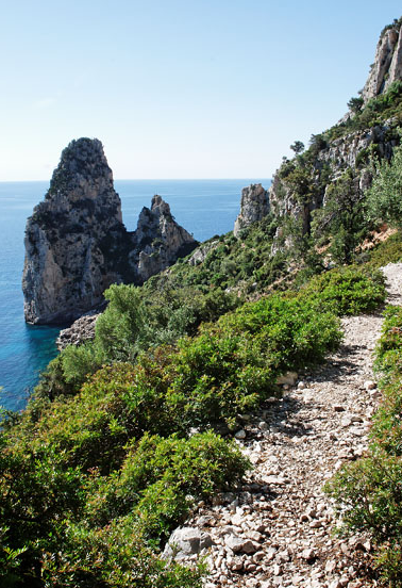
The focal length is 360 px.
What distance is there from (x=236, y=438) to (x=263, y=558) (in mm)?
2947

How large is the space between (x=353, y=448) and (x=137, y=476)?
3.66 m

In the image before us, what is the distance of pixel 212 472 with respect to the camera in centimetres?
559

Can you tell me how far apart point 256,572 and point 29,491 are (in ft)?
8.82

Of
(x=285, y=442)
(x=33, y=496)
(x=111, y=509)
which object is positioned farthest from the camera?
(x=285, y=442)

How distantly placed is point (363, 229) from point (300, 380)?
30.0 metres

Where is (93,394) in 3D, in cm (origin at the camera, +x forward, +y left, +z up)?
(873, 257, -238)

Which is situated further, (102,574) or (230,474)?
(230,474)

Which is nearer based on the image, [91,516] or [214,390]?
[91,516]

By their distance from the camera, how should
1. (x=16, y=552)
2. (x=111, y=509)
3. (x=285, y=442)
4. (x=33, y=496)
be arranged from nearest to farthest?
(x=16, y=552)
(x=33, y=496)
(x=111, y=509)
(x=285, y=442)

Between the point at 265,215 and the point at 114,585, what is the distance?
71682 millimetres

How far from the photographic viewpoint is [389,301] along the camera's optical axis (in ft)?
50.3

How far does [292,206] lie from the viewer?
180 feet

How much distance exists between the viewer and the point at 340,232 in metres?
31.8

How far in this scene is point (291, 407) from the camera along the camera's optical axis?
8.31m

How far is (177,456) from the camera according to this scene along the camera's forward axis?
5.77 m

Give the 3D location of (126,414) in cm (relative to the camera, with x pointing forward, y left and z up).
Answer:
(762, 156, -249)

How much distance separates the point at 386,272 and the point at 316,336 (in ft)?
42.5

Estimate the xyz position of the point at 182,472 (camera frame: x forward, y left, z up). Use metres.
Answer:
(5.62, 0.28, -2.69)

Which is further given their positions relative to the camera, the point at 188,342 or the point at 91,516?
the point at 188,342

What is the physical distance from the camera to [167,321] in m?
27.5

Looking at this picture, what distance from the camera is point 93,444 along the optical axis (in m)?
6.85

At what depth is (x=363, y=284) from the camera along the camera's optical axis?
15.7 meters
